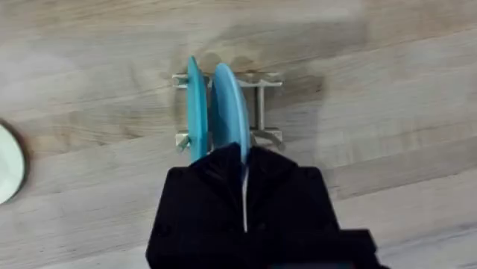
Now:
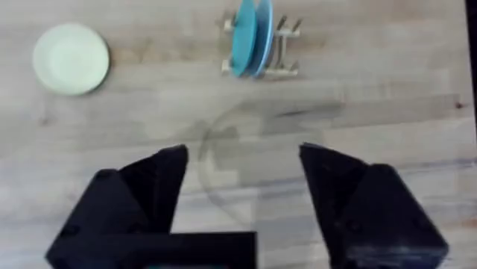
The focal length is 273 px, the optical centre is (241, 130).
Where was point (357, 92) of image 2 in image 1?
[370, 147]
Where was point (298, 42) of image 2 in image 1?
[283, 90]
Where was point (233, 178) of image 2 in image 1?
out of view
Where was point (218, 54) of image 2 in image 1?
[173, 123]
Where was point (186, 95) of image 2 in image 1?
[139, 183]
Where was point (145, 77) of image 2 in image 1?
[79, 168]
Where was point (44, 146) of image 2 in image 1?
out of view
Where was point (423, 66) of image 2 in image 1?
[462, 99]
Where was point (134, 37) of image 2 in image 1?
[52, 117]
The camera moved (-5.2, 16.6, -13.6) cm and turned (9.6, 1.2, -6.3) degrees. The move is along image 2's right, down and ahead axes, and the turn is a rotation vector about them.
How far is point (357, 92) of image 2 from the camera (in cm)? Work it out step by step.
Match in image 1: (370, 147)
Lens distortion: small
Without the rotation = (370, 147) rotated by (-9.6, -1.2, 6.3) degrees = (361, 208)
Disparity in y = 208 - 92 = 116 px
Pixels from centre = 208 - 130 = 78 px
Depth = (focal length * move down - pixels from centre * move ahead) / disparity = (273 * 16.6 - 78 * (-13.6)) / 116 = (4531.8 - (-1060.8)) / 116 = 5592.6 / 116 = 48.2 cm
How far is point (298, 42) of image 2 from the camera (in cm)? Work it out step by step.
Match in image 1: (283, 90)
Lens distortion: small
Without the rotation = (283, 90) rotated by (-9.6, -1.2, 6.3) degrees = (278, 140)
Disparity in y = 140 - 42 = 98 px
Pixels from centre = 140 - 130 = 10 px
Depth = (focal length * move down - pixels from centre * move ahead) / disparity = (273 * 16.6 - 10 * (-13.6)) / 98 = (4531.8 - (-136)) / 98 = 4667.8 / 98 = 47.6 cm
